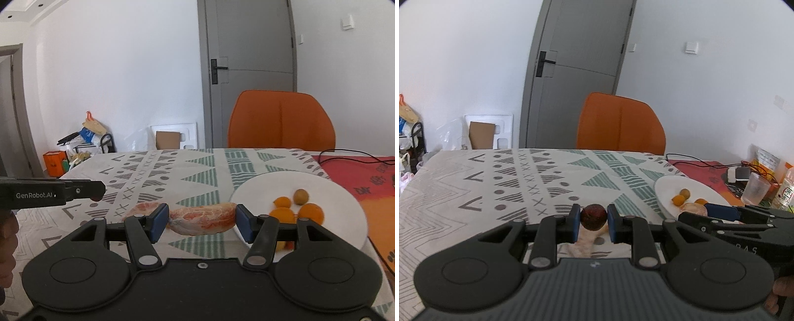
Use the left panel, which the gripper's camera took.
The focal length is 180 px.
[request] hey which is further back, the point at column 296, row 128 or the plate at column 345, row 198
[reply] the point at column 296, row 128
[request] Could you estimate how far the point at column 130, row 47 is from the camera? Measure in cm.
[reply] approximately 142.7 cm
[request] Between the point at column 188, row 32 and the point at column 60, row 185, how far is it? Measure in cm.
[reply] approximately 171.8 cm
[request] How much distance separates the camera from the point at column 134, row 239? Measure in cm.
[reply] approximately 6.9 cm
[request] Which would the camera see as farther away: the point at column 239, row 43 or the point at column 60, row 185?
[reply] the point at column 239, row 43
